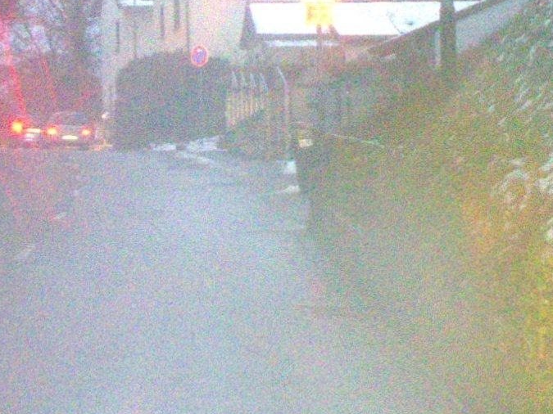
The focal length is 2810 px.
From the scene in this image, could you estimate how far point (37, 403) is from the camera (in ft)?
45.8

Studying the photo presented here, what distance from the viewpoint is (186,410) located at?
14169 millimetres

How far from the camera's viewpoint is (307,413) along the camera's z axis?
45.0ft

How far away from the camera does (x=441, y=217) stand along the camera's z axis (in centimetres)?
1825

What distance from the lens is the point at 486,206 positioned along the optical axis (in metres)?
16.5

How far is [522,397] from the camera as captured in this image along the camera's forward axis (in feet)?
40.4

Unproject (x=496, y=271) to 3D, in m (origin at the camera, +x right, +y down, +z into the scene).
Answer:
(1.15, 0.34, 14.87)

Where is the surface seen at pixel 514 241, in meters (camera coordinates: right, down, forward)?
(1.20, 0.17, 14.33)

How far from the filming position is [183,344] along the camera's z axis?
17632mm

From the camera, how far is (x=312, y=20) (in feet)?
182

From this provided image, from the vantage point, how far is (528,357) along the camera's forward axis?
1251 centimetres
